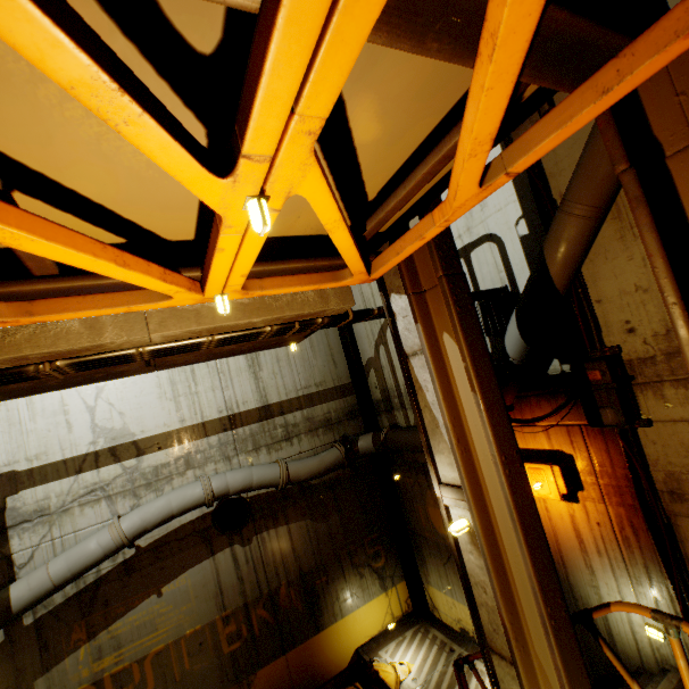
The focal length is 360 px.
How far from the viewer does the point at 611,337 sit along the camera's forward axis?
14.6 ft

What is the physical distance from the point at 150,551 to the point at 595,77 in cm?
939

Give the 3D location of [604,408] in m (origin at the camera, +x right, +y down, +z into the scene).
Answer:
(3.13, 0.78, 4.30)

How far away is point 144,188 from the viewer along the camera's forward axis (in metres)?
1.72

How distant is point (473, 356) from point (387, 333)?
5.83 m

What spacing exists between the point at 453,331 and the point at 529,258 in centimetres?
292

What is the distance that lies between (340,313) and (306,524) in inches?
264

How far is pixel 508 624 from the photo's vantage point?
9.66ft

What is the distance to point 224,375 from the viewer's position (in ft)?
28.9

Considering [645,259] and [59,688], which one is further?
[59,688]

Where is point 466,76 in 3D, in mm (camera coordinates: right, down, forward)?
(519, -1131, 1545)

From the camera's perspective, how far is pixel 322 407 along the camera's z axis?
967 cm

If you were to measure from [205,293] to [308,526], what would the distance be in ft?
26.8

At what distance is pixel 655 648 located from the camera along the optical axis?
4608 mm

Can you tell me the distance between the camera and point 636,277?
410 centimetres

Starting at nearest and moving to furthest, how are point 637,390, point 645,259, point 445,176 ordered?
point 445,176 → point 645,259 → point 637,390

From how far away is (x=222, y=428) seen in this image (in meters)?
8.52

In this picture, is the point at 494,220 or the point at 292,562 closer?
the point at 494,220

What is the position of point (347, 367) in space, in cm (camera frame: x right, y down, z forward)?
(9, 67, 1024)

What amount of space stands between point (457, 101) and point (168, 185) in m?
1.40

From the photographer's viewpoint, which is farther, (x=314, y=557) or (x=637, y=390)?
(x=314, y=557)

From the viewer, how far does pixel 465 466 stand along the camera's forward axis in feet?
10.2

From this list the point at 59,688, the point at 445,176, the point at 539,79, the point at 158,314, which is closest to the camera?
the point at 539,79
